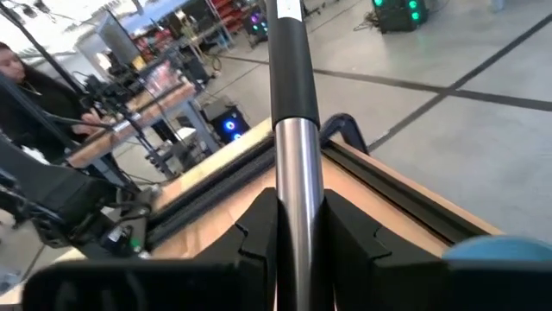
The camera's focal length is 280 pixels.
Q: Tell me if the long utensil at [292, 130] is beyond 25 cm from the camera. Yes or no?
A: no
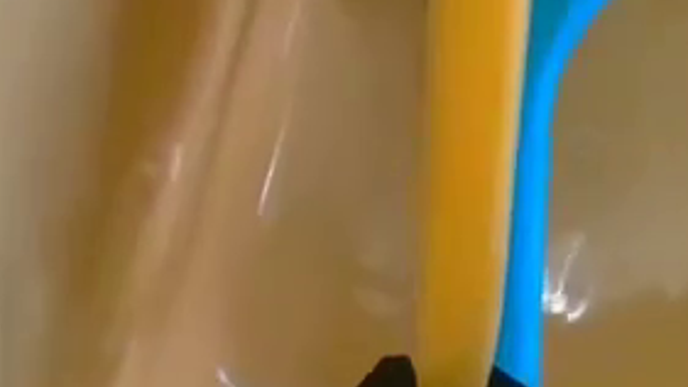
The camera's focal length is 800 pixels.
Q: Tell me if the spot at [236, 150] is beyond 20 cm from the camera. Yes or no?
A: no
